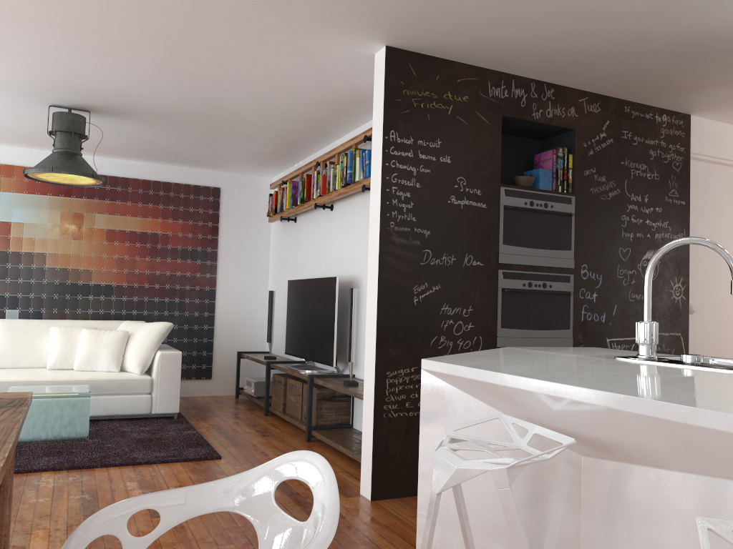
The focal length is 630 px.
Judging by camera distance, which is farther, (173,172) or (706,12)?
(173,172)

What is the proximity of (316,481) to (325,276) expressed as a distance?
436cm

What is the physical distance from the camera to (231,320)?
7.13m

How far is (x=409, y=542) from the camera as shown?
283 cm

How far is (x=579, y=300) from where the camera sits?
4.08 meters

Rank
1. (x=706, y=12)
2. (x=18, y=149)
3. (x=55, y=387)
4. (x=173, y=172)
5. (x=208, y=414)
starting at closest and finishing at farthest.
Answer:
1. (x=706, y=12)
2. (x=55, y=387)
3. (x=208, y=414)
4. (x=18, y=149)
5. (x=173, y=172)

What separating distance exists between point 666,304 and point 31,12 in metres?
4.28

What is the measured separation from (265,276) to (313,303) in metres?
2.06

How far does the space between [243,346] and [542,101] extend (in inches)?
176

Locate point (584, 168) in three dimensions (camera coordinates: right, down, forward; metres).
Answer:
(1.42, -0.69, 4.13)

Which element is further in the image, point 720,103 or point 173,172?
point 173,172

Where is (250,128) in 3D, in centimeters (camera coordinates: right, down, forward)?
(-98, -123, 532)

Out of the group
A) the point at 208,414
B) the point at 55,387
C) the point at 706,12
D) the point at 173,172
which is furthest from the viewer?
the point at 173,172

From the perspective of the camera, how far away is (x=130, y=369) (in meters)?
5.44

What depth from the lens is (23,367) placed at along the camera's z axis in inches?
215

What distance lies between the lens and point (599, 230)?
4.17 metres

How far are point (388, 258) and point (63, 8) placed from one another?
6.90 feet

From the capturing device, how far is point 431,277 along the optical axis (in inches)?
142

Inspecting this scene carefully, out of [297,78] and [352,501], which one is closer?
[352,501]

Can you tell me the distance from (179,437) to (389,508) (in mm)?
2112

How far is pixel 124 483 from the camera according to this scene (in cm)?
359

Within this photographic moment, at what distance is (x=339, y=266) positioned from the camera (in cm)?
540

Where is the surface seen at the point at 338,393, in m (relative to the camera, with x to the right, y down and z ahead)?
(-0.22, 0.94, 5.00)
